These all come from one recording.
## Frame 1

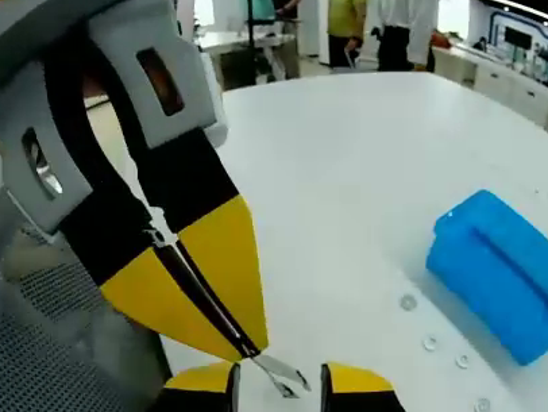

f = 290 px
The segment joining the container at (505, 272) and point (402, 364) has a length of 16.9cm.
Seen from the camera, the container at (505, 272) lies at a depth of 23.0cm.
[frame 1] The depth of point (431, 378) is 16.6cm.
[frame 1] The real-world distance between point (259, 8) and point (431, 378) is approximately 184.9cm.
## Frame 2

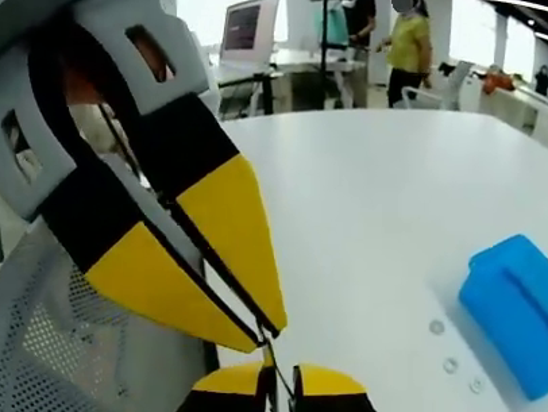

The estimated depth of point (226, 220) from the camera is 6.6cm.
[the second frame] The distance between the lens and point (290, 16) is 379.6cm.
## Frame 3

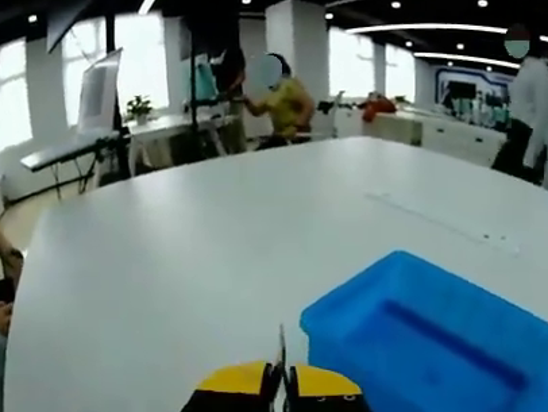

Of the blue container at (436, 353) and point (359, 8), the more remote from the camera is point (359, 8).
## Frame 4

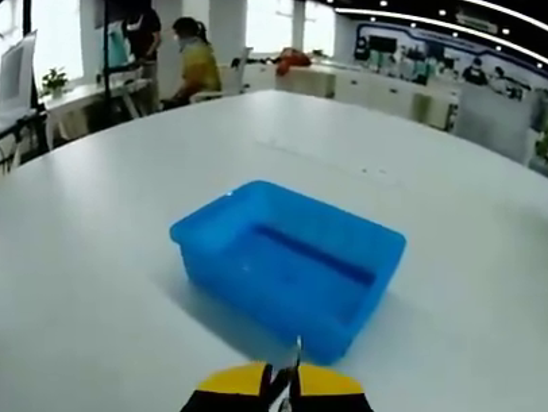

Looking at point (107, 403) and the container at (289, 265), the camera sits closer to point (107, 403).
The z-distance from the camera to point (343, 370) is 17.5cm.
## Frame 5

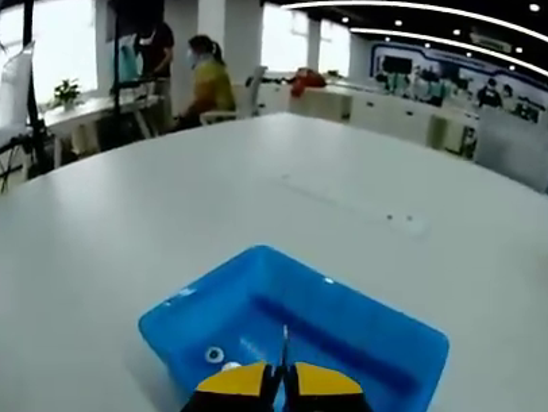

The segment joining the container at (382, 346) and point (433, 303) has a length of 10.4cm.
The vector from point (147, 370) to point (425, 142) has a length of 244.4cm.
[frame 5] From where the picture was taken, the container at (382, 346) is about 17.6cm away.
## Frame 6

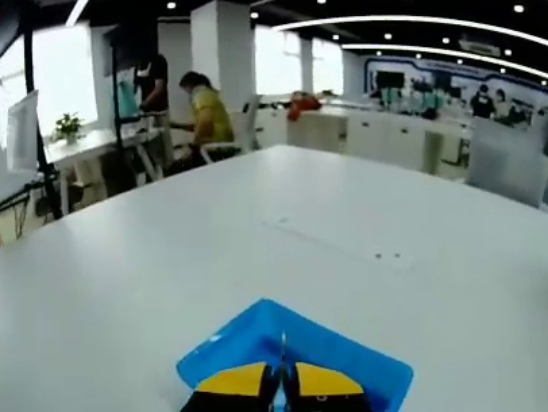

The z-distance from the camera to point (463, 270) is 37.9cm.
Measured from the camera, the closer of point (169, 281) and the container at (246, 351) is the container at (246, 351).
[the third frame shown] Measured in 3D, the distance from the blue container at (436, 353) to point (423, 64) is 630.8cm.
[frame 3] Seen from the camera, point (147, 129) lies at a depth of 199.7cm.
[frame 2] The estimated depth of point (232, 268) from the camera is 6.6cm.
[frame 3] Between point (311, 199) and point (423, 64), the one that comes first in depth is point (311, 199).
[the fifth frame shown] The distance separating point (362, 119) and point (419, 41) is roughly 364.2cm.
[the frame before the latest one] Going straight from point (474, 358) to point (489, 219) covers 32.5cm.
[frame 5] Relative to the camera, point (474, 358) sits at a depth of 17.6cm.
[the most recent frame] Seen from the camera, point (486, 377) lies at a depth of 20.3cm.
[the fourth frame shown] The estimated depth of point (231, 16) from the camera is 324.7cm.
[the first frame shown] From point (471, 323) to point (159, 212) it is 36.3cm.
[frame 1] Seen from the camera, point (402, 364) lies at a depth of 18.0cm.
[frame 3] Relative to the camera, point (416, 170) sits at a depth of 65.5cm.
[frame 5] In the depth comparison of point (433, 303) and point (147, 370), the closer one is point (147, 370).
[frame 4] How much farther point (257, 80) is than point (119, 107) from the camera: 88.9cm.
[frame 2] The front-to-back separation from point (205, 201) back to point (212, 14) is 353.3cm.
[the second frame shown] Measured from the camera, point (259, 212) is 6.9cm away.
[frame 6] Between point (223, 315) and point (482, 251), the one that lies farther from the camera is point (482, 251).
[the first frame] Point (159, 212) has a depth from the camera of 33.6cm.
